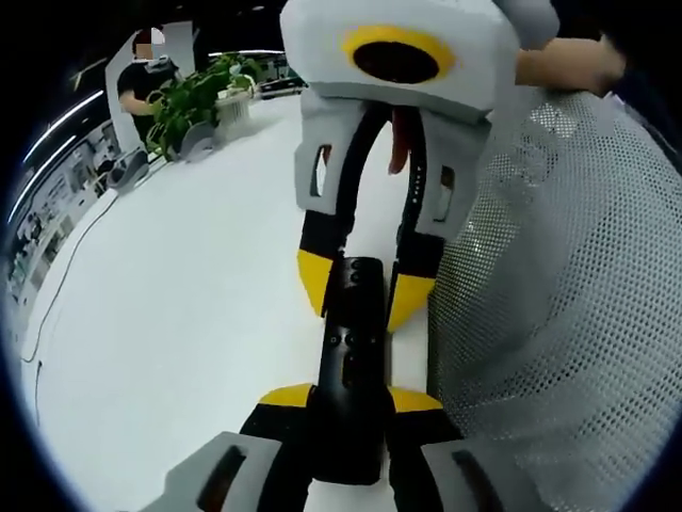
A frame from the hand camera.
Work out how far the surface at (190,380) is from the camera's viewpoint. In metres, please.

0.119 metres

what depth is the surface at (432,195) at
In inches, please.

3.7 inches

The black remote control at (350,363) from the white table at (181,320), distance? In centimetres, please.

14.6 centimetres

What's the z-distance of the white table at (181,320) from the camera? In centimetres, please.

14.7 centimetres

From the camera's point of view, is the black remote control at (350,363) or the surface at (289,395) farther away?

The black remote control at (350,363)

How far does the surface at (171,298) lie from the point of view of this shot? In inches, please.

6.3 inches

